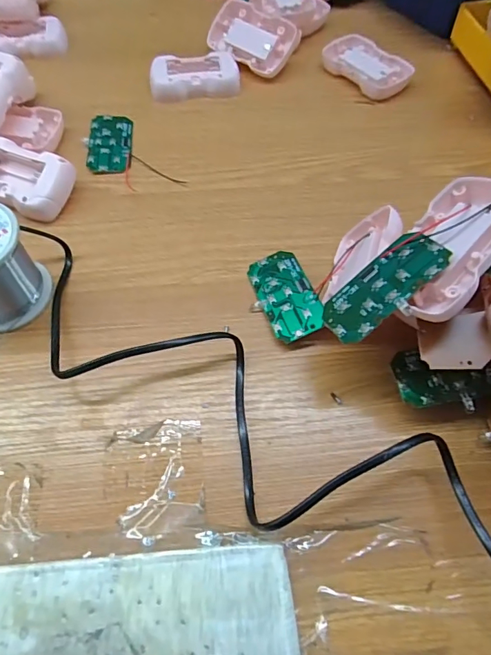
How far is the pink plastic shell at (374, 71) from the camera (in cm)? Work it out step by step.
Edges: (328, 44), (403, 89)
True span ≈ 8.9 cm
Apparent span = sqrt((403 - 328)^2 + (89 - 44)^2) = 87 px
Focal length ≈ 450 px
Distance = focal length * true span / apparent span = 450 * 8.9 / 87 = 46.0 cm
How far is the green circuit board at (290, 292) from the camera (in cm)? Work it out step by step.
Edges: (265, 257), (308, 335)
True span ≈ 6.3 cm
Apparent span = sqrt((308 - 265)^2 + (335 - 257)^2) = 89 px
Distance = focal length * true span / apparent span = 450 * 6.3 / 89 = 31.9 cm
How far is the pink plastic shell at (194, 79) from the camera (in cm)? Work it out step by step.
Edges: (149, 79), (239, 73)
True span ≈ 9.0 cm
Apparent span = sqrt((239 - 149)^2 + (79 - 73)^2) = 90 px
Distance = focal length * true span / apparent span = 450 * 9.0 / 90 = 45.0 cm
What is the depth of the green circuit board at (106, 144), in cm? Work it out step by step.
Edges: (109, 115), (109, 174)
True span ≈ 5.3 cm
Apparent span = 174 - 115 = 59 px
Distance = focal length * true span / apparent span = 450 * 5.3 / 59 = 40.4 cm
